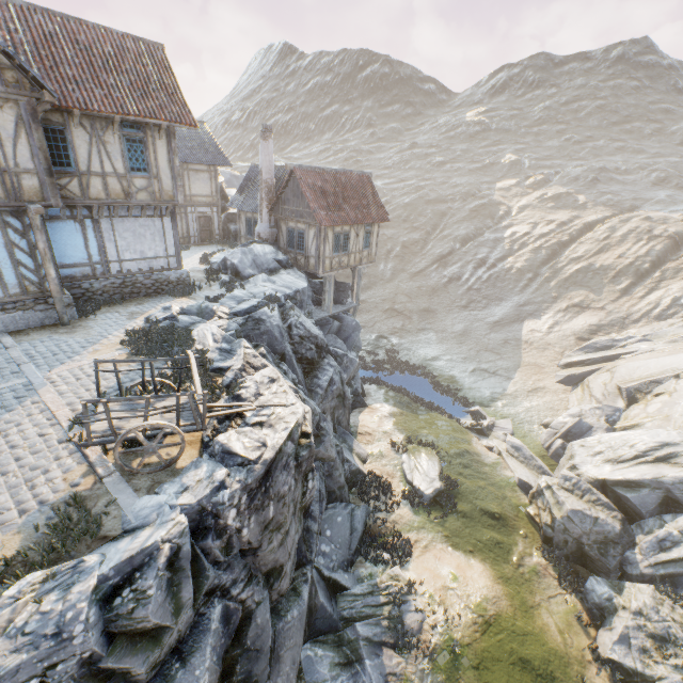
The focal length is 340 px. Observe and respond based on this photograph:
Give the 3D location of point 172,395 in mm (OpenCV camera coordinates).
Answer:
(-3131, 997, 6320)

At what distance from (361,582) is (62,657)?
389 inches

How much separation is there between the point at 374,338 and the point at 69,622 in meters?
32.3

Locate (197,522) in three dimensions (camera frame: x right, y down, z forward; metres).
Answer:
(-2.53, 3.19, 6.02)

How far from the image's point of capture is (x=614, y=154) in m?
65.2

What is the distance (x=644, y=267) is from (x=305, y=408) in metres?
42.5

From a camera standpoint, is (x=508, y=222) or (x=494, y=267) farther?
(x=508, y=222)

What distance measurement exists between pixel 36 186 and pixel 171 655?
521 inches

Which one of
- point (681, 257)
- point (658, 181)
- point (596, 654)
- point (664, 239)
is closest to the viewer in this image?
point (596, 654)

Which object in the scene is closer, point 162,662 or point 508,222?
point 162,662

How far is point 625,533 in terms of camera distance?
14.3 meters

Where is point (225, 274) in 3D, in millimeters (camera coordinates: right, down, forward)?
(-6591, -3796, 19438)

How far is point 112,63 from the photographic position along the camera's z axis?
12719 mm

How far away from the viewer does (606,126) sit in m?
74.4

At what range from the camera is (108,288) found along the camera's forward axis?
14523 millimetres

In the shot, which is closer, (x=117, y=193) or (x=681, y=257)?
(x=117, y=193)

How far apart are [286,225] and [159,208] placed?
8.62 metres

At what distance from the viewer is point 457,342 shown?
113 feet

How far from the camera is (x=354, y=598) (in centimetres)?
1127

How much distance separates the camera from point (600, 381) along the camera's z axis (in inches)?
988

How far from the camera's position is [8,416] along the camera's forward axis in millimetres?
7871

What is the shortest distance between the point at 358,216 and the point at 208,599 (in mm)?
21026

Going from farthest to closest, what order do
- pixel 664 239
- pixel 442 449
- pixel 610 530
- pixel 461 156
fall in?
pixel 461 156, pixel 664 239, pixel 442 449, pixel 610 530
